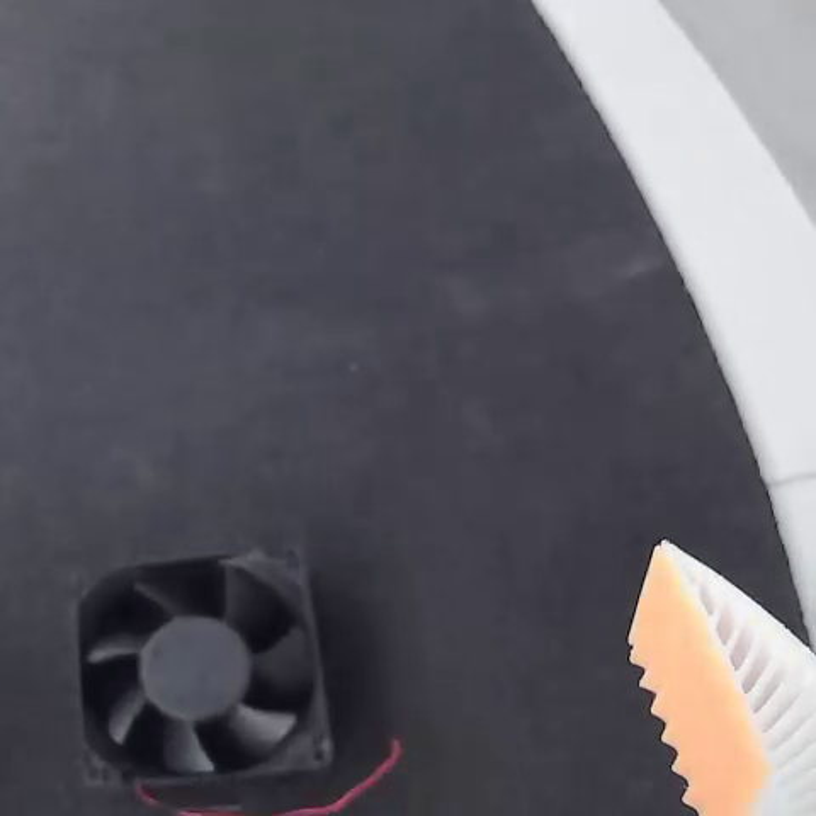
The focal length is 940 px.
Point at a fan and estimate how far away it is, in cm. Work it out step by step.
Pixel: (201, 672)
Edges: (81, 682), (318, 656)
Span in the image = √((318 − 81)² + (682 − 656)²) = 238 px
Real span ≈ 9.0 cm
Depth = focal length × real span ÷ span in the image = 940 × 9.0 ÷ 238 = 35.5 cm
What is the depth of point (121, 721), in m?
0.33
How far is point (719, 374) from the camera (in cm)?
41.8
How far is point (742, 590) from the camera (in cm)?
36.2
